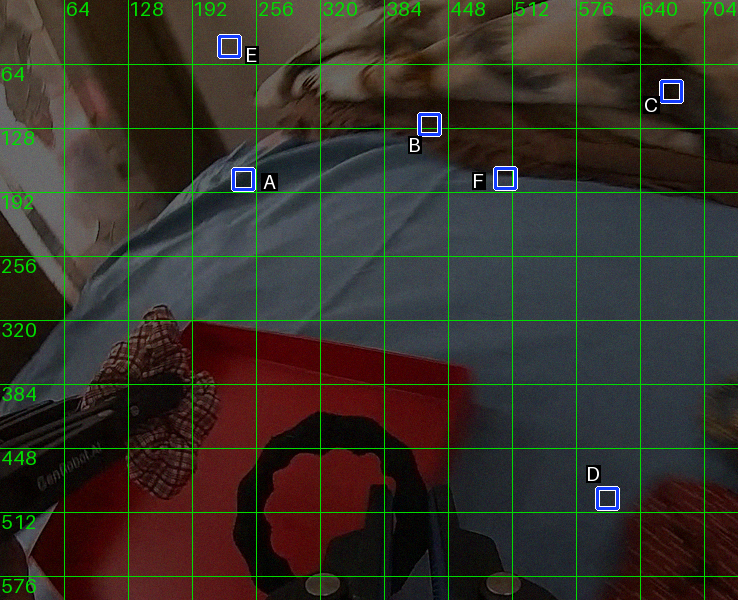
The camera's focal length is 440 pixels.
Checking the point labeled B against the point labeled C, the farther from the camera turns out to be the point labeled B.
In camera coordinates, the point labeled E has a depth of 100.3 centimeters.
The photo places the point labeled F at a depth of 46.6 centimeters.
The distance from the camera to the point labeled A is 60.9 centimeters.
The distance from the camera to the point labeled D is 18.2 centimeters.
